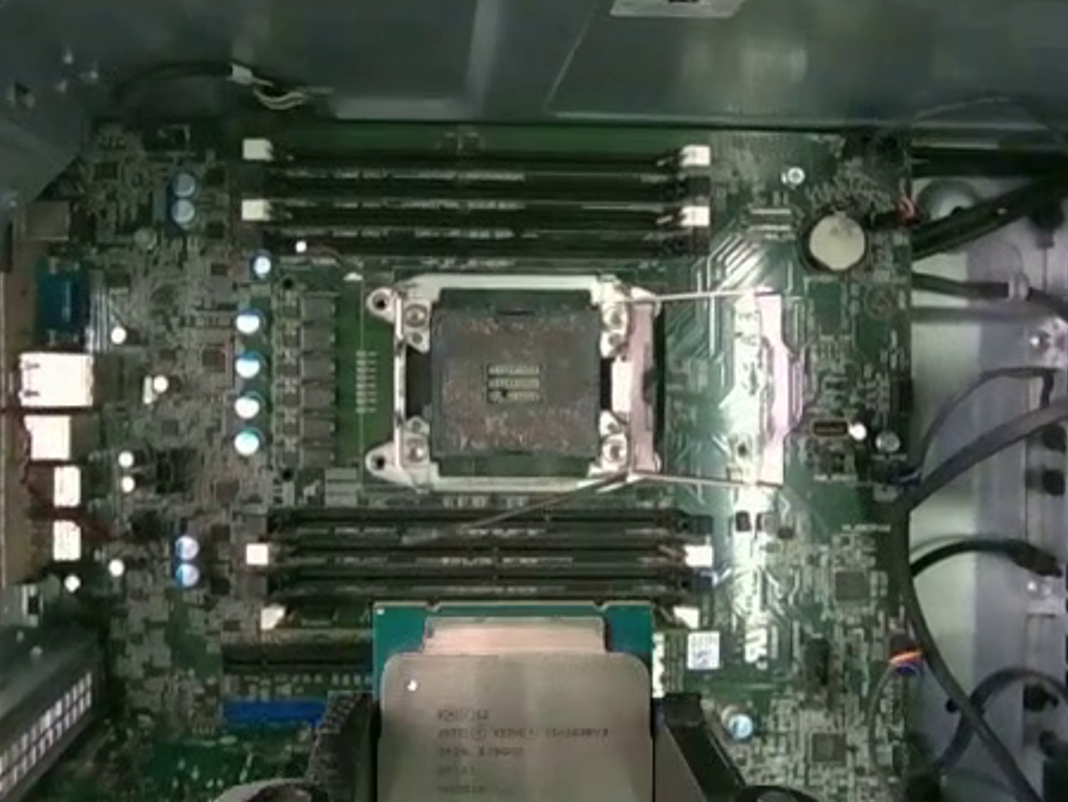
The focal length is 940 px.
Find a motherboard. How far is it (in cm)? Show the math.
Location: (409, 361)
Opposite edges: (24, 469), (893, 481)
Apparent size = √((893 - 24)² + (481 - 469)²) = 869 px
Real size ≈ 30.0 cm
Depth = focal length × real size / apparent size = 940 × 30.0 / 869 = 32.5 cm
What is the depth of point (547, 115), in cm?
32.2
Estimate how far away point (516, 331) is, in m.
0.33
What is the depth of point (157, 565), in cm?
32.8
